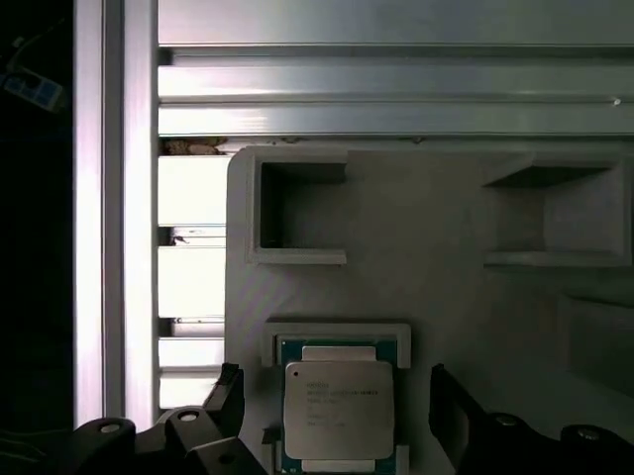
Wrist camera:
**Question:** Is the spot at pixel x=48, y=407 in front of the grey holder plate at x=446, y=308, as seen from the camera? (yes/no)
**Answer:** no

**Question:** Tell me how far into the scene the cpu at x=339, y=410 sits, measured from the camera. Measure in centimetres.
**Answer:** 15.0 centimetres

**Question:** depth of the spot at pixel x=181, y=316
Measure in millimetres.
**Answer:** 172 millimetres

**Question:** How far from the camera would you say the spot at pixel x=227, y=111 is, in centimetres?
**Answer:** 17.4 centimetres

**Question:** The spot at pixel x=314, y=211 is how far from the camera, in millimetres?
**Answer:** 166 millimetres

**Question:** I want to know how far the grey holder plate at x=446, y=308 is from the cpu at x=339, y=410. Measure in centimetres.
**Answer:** 6.1 centimetres

